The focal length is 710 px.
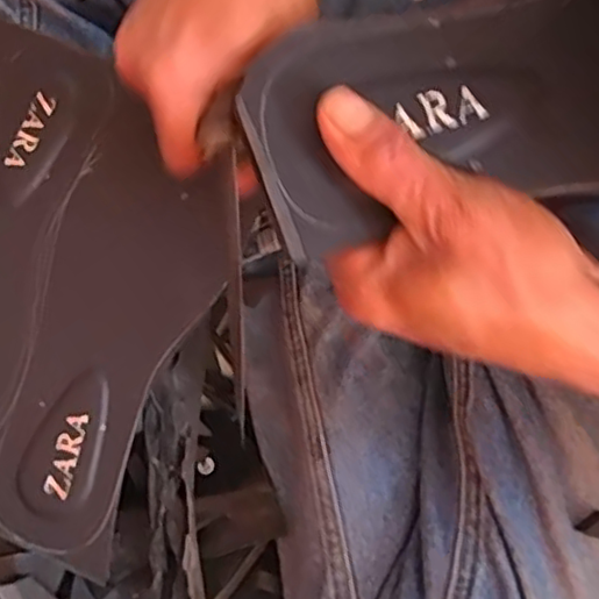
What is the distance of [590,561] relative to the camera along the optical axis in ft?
1.147

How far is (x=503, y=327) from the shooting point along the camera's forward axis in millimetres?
235

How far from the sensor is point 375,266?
0.808ft

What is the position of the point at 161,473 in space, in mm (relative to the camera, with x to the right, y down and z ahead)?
(-80, 99, 417)

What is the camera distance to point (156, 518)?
40.9cm

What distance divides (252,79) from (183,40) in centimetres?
3.0

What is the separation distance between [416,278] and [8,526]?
0.276 metres

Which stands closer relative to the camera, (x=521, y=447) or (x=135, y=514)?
(x=521, y=447)

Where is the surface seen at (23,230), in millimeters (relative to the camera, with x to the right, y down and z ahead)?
(-154, -38, 379)

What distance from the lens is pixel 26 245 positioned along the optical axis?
38.0 cm

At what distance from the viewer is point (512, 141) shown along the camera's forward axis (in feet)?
0.830

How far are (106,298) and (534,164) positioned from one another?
0.236 meters

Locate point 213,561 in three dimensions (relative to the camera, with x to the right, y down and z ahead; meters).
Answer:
(-0.049, 0.141, 0.409)

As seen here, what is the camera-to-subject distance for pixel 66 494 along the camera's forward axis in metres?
0.383

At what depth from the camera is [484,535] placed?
0.351 meters

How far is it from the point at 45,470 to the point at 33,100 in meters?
0.203

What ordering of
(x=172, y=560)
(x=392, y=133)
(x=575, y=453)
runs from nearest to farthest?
(x=392, y=133)
(x=575, y=453)
(x=172, y=560)

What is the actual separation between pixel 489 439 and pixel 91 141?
0.254 m

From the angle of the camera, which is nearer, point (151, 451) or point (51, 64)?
point (51, 64)

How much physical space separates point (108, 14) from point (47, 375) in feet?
0.690

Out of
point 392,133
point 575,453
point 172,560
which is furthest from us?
point 172,560

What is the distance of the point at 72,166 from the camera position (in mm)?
377
